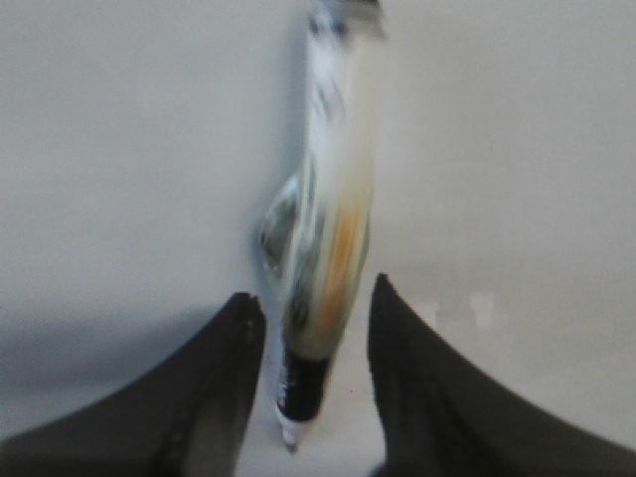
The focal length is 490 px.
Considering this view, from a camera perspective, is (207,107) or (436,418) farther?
(207,107)

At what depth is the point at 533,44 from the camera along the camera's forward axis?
0.150 m

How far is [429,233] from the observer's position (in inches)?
6.30

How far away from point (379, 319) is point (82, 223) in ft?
0.291

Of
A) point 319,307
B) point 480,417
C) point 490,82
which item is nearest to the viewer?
point 480,417

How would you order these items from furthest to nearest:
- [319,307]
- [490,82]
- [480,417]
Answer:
[490,82], [319,307], [480,417]

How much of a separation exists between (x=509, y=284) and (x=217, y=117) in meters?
0.113

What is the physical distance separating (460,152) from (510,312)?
0.062 m

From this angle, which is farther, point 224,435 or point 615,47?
point 615,47

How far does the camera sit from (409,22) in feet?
0.463

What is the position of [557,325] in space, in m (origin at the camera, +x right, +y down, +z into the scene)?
(0.087, 0.040, 0.178)

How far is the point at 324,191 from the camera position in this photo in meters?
0.129

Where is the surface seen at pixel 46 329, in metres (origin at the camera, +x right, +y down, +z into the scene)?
(-0.078, 0.032, 0.141)

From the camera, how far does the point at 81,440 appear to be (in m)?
0.064

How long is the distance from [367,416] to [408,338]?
0.292ft

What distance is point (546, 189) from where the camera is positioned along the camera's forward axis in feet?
0.536

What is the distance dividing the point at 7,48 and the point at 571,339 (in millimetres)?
203

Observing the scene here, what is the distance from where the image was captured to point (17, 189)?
0.135m

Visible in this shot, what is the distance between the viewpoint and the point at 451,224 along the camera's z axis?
161 millimetres

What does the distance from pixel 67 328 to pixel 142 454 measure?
9.6 centimetres

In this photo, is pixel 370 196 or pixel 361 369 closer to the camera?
pixel 370 196

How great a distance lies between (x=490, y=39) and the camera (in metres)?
0.147

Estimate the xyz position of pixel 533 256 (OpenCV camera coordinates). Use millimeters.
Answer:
(74, 14, 169)
